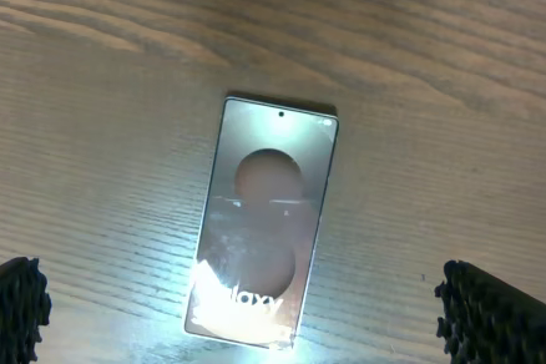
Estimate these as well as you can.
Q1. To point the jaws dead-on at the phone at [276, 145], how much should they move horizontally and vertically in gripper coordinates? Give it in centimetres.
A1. Right: 1.6 centimetres, then down: 4.7 centimetres.

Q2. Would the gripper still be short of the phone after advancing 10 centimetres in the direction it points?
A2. Yes.

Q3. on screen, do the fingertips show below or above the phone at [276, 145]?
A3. Below.

